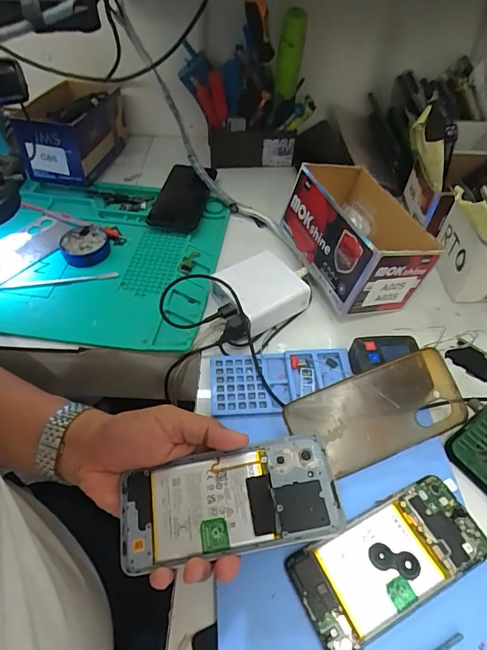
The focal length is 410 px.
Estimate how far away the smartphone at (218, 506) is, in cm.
31.2
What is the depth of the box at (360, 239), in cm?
51.1
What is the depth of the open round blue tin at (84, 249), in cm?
55.0
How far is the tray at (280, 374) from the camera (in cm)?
43.2
